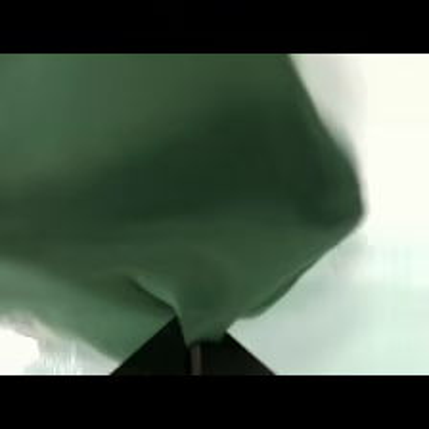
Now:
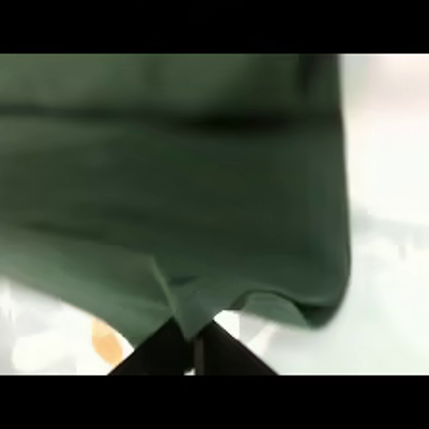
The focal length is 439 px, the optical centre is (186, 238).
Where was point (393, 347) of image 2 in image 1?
[409, 338]
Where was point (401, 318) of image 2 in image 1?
[411, 309]
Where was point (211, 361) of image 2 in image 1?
on the gripper
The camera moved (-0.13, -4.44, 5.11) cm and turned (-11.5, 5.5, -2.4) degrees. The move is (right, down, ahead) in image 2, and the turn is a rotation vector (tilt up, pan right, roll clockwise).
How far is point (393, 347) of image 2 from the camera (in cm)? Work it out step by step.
In image 1: (409, 338)
Lens distortion: small
Without the rotation = (409, 338) rotated by (11.5, -5.5, 2.4) degrees = (351, 254)
Parallax in y = 254 - 347 = -93 px
Pixels from centre = 254 - 238 = 16 px
Depth = (focal length * move down - pixels from centre * move ahead) / parallax = (439 * (-4.44) - 16 * 5.11) / (-93) = (-1949.16 - 81.76) / (-93) = -2030.92 / (-93) = 21.8 cm
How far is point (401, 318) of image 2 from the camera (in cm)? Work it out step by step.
In image 1: (411, 309)
Lens distortion: small
Without the rotation = (411, 309) rotated by (11.5, -5.5, 2.4) degrees = (356, 227)
Parallax in y = 227 - 318 = -91 px
Pixels from centre = 227 - 238 = -11 px
Depth = (focal length * move down - pixels from centre * move ahead) / parallax = (439 * (-4.44) - (-11) * 5.11) / (-91) = (-1949.16 - (-56.21)) / (-91) = -1892.95 / (-91) = 20.8 cm
